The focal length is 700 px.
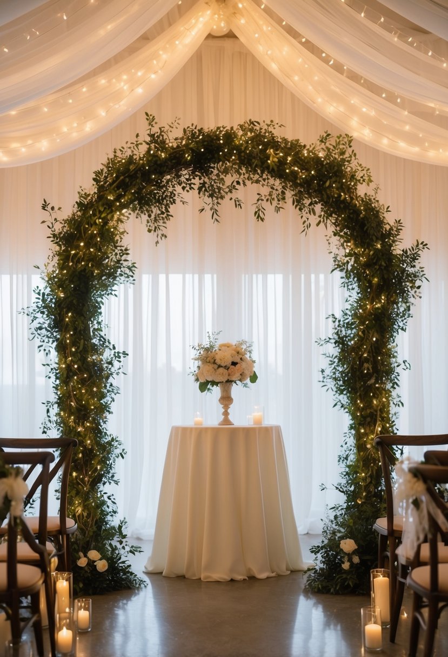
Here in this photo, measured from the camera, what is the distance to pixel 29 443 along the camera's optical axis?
400 cm

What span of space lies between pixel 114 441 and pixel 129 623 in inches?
49.7

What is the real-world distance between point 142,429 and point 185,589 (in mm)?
2283

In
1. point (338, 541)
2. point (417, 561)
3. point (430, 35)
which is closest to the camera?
point (417, 561)

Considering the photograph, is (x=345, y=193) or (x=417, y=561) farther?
(x=345, y=193)

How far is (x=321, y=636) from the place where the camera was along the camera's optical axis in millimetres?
3760

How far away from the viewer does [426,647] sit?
2.78 metres

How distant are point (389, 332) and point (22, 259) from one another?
376cm

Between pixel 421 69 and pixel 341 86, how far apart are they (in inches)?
27.6

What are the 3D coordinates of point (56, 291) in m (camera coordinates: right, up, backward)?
(-1.15, 0.25, -4.78)

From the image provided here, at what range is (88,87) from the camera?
187 inches

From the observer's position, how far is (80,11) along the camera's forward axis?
405 centimetres

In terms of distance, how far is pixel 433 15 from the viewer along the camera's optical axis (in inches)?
138

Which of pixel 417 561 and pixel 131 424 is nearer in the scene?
pixel 417 561

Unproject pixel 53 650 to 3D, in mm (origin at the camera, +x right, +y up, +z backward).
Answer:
(-804, -1517, -3271)

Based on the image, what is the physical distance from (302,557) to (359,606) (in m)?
0.91

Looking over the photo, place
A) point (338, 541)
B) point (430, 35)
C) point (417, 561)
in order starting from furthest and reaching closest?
point (430, 35), point (338, 541), point (417, 561)

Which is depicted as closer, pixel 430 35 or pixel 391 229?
pixel 391 229

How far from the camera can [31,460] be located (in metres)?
3.37

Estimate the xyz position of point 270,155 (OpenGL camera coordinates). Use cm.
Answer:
(33, 123, -495)

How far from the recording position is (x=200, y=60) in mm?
7000

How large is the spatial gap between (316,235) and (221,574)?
11.8 feet

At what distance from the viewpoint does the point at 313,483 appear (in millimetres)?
6863
